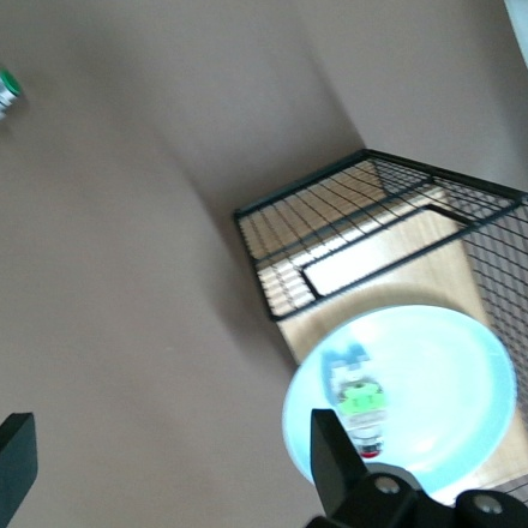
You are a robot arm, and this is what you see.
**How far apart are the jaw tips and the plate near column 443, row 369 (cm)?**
Around 29.6 cm

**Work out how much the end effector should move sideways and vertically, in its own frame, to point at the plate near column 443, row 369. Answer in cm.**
Right: 20.3 cm, down: 5.7 cm

